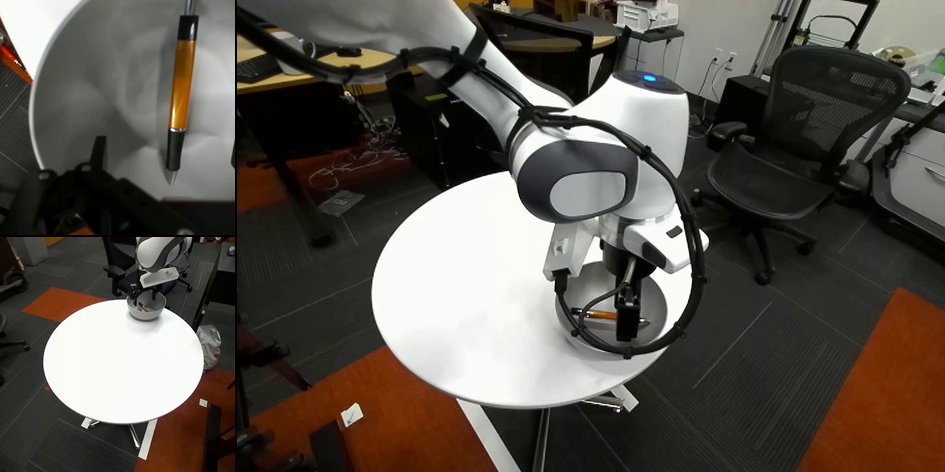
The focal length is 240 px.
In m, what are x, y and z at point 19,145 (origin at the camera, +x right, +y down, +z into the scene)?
(-0.422, 0.121, 1.048)

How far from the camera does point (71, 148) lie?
14.7 cm

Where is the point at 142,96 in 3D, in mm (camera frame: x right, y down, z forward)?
(19, -15, 178)

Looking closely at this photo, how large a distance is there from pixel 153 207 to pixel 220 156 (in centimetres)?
12.8

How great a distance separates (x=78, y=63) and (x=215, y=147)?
0.421ft

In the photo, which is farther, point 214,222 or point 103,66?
point 103,66

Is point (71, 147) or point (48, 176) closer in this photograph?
point (48, 176)

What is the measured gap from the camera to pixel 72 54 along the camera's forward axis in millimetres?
122

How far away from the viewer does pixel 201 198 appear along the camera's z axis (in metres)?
0.180

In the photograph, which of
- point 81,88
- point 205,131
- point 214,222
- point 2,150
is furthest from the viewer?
point 2,150

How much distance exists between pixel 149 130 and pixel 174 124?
22 mm

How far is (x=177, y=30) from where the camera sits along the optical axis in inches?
6.22

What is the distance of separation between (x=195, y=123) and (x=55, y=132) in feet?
0.365

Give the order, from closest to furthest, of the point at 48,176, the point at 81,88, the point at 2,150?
the point at 48,176 → the point at 81,88 → the point at 2,150

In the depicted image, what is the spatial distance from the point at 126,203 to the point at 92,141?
8.1 centimetres

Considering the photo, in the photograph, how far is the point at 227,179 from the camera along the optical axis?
0.180 metres

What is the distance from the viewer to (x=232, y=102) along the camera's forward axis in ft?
0.585

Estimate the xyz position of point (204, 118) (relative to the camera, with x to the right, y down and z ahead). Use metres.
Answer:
(0.069, 0.001, 0.187)

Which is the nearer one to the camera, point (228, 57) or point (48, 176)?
point (48, 176)

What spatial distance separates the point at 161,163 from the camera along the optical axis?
0.630 feet

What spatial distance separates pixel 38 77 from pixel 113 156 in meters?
0.085

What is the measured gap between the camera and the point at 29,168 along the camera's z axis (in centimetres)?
108.7

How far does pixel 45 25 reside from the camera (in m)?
0.169
